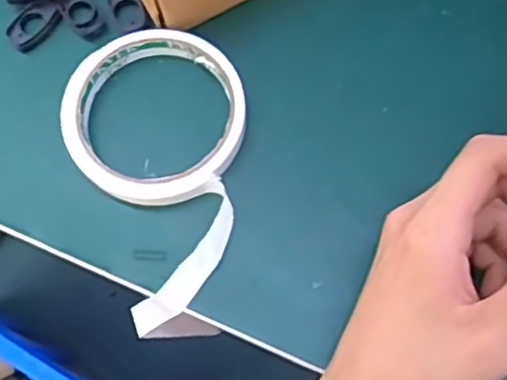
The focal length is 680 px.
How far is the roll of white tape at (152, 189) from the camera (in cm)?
34.5
